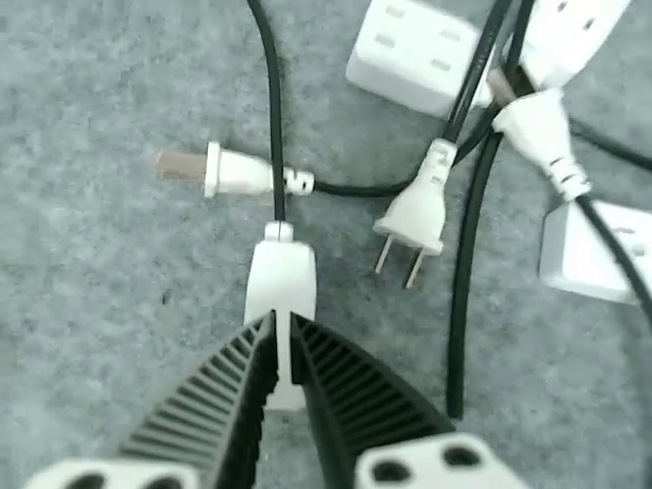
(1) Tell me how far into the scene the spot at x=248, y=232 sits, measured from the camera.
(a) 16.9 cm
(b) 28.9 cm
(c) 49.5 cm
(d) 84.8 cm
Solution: (a) 16.9 cm
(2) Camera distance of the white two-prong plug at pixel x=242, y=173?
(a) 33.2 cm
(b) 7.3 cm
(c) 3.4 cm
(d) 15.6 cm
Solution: (d) 15.6 cm
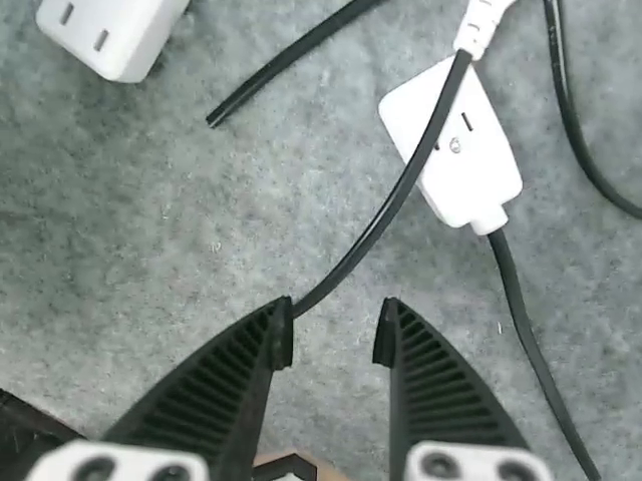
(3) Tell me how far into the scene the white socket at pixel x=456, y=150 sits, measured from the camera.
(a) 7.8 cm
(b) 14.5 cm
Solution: (b) 14.5 cm
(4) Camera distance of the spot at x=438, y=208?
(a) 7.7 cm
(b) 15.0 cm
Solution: (b) 15.0 cm
